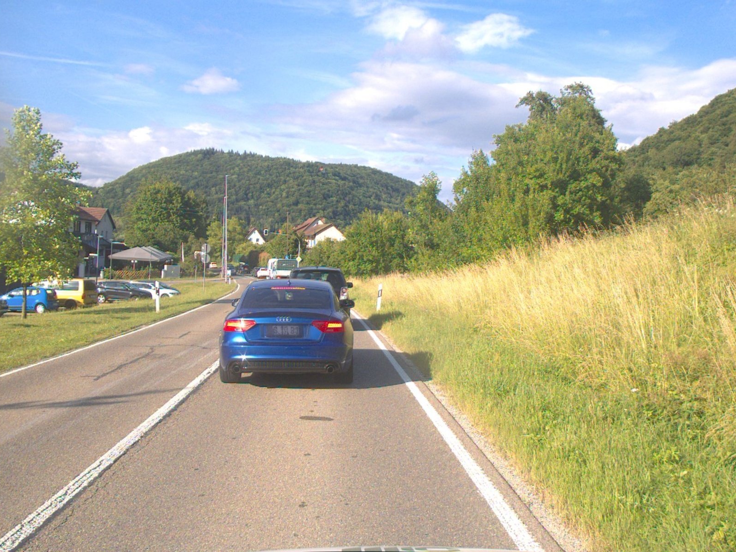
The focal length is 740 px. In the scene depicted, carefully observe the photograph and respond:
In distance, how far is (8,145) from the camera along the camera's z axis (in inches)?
1135

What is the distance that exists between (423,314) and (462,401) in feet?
42.0

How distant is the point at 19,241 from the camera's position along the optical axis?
30142 millimetres

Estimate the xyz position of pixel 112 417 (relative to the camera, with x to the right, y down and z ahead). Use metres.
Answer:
(-2.67, 1.41, 7.75)

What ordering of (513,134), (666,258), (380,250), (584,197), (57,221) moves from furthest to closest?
(380,250) > (513,134) > (584,197) > (57,221) > (666,258)

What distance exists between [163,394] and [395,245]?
71217 millimetres

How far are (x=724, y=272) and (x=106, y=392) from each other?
928 centimetres

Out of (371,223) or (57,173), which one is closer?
(57,173)

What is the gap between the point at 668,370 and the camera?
26.3 feet

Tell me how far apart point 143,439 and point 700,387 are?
5301mm

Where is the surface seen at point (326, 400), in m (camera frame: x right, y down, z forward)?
(-0.49, 1.42, 8.84)

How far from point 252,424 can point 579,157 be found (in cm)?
3200

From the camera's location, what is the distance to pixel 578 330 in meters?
11.2

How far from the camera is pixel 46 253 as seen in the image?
30732 millimetres

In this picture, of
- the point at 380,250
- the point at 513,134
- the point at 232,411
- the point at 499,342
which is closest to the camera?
the point at 232,411

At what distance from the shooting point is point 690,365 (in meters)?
8.08

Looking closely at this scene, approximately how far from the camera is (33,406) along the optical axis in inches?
321

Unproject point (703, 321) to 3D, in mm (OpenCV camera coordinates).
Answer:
(4098, 533, 9119)

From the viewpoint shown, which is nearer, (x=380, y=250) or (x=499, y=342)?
(x=499, y=342)

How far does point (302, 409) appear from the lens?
27.1 feet

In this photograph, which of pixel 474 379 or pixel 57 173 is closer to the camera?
pixel 474 379

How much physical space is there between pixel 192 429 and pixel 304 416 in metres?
1.24

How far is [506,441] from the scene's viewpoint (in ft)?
21.7
